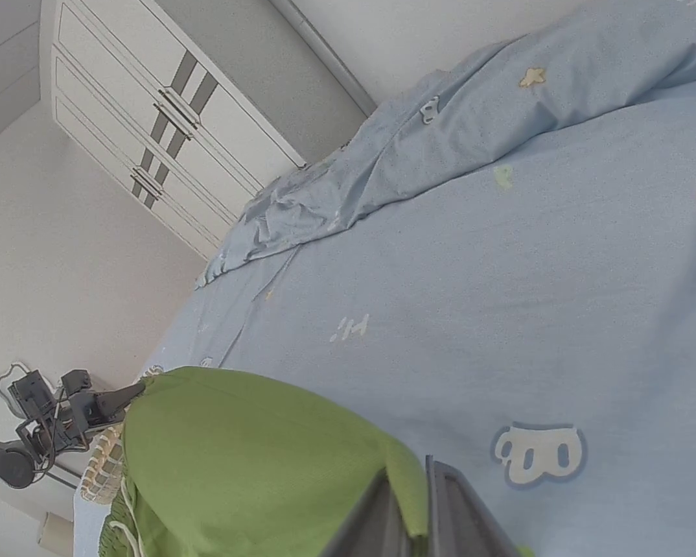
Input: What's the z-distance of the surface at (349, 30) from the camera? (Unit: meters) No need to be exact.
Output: about 1.29 m
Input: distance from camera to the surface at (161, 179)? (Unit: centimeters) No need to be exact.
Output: about 187 cm
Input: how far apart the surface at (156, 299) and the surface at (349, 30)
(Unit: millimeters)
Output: about 2620 mm
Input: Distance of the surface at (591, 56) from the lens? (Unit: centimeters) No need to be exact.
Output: about 26 cm
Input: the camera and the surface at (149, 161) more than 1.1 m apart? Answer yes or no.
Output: yes
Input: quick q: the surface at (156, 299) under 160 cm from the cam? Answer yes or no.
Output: no
